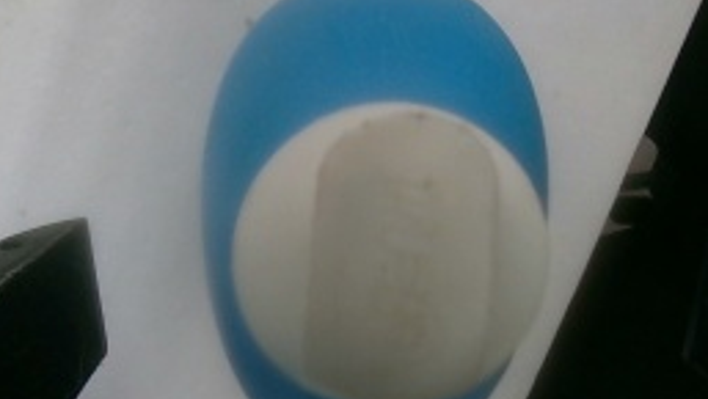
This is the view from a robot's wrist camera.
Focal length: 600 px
Which is the more distant of the spot at pixel (684,103) and the spot at pixel (219,17)?
=> the spot at pixel (684,103)
Pick the farther one: the spot at pixel (12,67) or the spot at pixel (566,392).
=> the spot at pixel (566,392)
How far off is the spot at pixel (513,111) from whoever took this picture?
=> 242 mm
What's the depth of the spot at pixel (61,75) in this frame?
=> 239 mm
Give an estimate of the distance between the spot at pixel (648,59) and the spot at pixel (61,75).
=> 236 mm
What's the range from the camera to the spot at pixel (648,59)?
=> 244 mm
What's the spatial distance between the spot at pixel (684,103) and the spot at pixel (219,17)?
=> 284 mm
